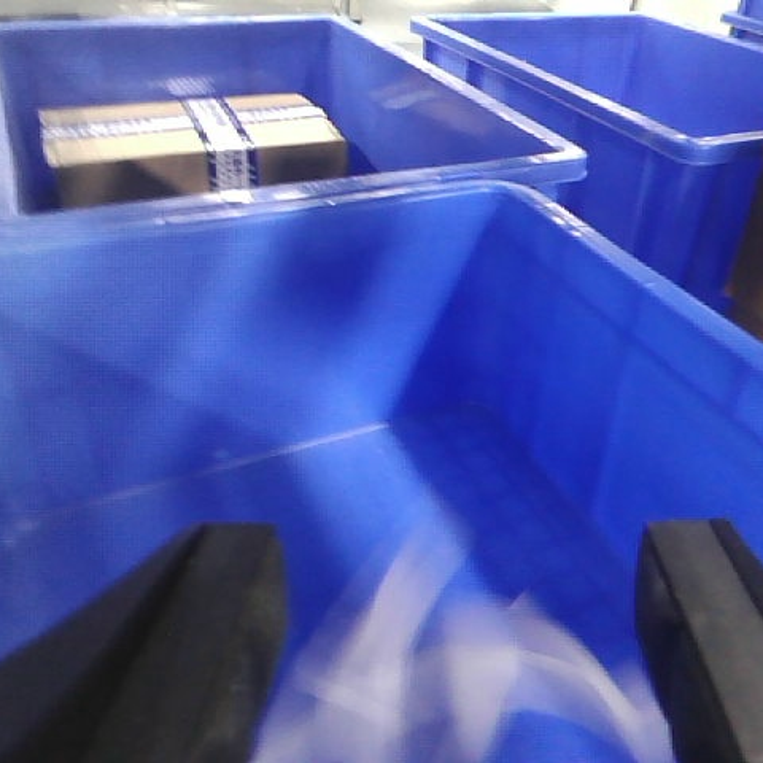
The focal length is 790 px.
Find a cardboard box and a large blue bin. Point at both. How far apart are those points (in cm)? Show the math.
Cardboard box: at (126, 151), depth: about 66.7 cm
Large blue bin: at (666, 104), depth: about 98.7 cm
Gap in the image plane: about 56.0 cm
Depth gap = 98.7 - 66.7 = 32.0 cm
Distance = sqrt(gap in the image plane^2 + depth gap^2) = sqrt(56.0^2 + 32.0^2) = 64.5 cm
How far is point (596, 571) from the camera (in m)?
0.43
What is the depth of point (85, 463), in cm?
43.2
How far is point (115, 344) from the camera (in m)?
0.41
